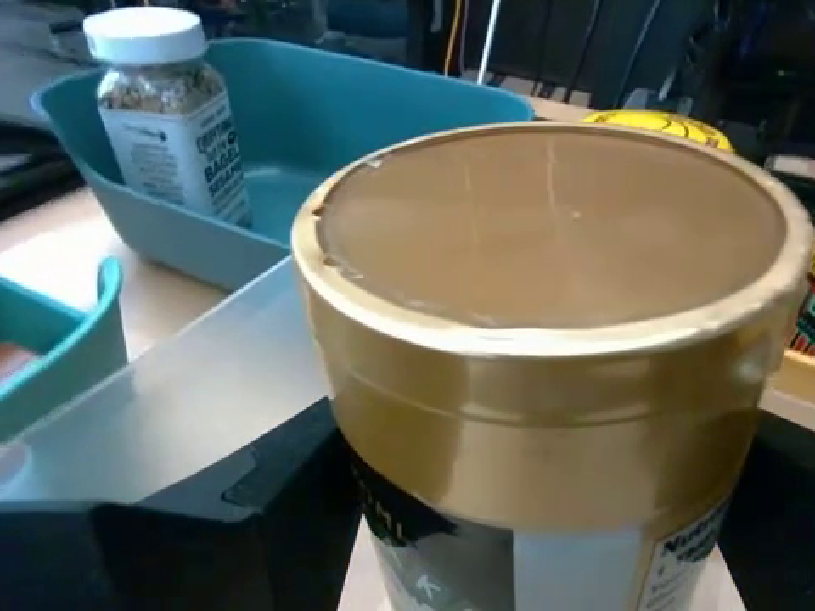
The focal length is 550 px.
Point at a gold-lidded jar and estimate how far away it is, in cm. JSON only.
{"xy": [552, 340], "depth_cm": 4.8}
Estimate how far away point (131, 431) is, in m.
0.142
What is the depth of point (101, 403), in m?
0.131
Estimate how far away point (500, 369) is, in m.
0.049
